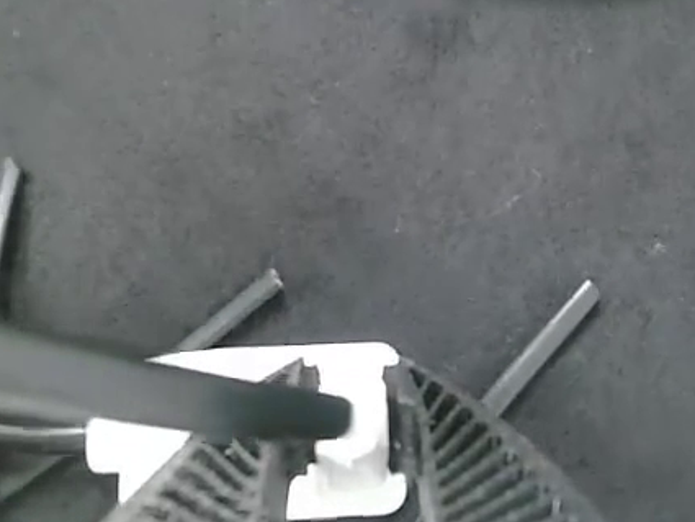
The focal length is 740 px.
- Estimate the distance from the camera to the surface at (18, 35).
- about 18 centimetres
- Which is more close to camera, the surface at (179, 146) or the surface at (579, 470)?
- the surface at (579, 470)
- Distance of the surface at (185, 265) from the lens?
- about 16 centimetres
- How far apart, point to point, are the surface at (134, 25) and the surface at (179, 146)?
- about 3 centimetres
